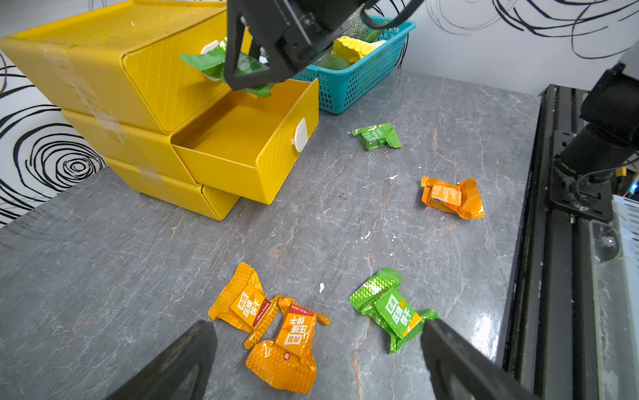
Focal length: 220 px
Q: Is it a move to the right to line the TCP up with the drawer located at 209,202?
1: No 2: Yes
A: 1
Q: Distance from the jaw tips to the drawer located at 209,202 along the approach axis?
1: 22.1 centimeters 2: 31.1 centimeters
A: 1
